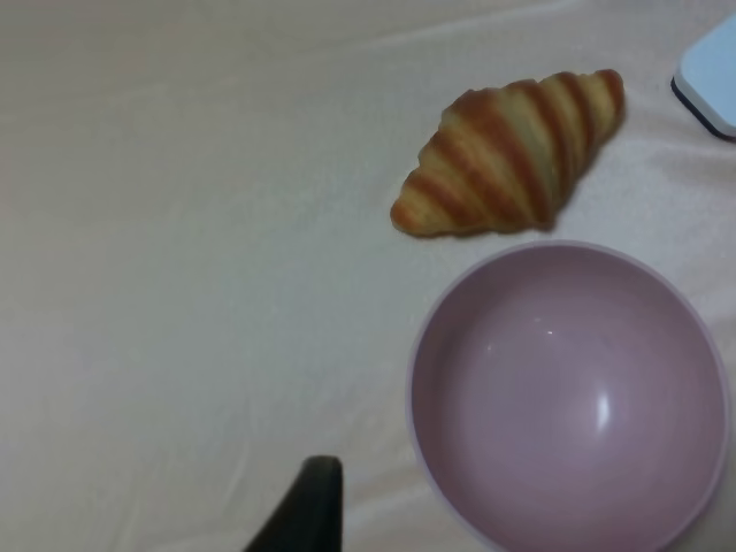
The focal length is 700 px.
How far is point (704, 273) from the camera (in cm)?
38.4
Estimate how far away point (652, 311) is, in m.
0.337
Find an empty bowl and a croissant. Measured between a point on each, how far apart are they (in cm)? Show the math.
Empty bowl: at (569, 397), depth ≈ 36.6 cm
Croissant: at (512, 153), depth ≈ 36.5 cm
Gap across the image ≈ 13.1 cm
Depth gap = 36.6 - 36.5 = 0.1 cm
Distance = √(gap across the image² + depth gap²) = √(13.1² + 0.1²) = 13.1 cm
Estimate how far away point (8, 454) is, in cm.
38.2
